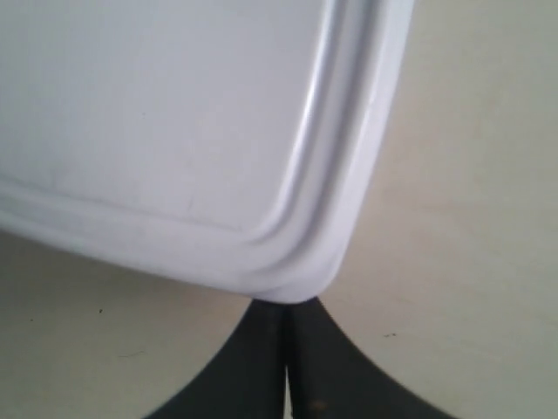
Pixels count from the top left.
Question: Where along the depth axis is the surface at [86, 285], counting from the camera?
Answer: 7.8 inches

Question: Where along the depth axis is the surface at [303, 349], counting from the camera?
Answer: 3.2 inches

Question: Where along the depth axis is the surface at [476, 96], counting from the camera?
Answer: 5.4 inches

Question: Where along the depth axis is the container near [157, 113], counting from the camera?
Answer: 6.8 inches

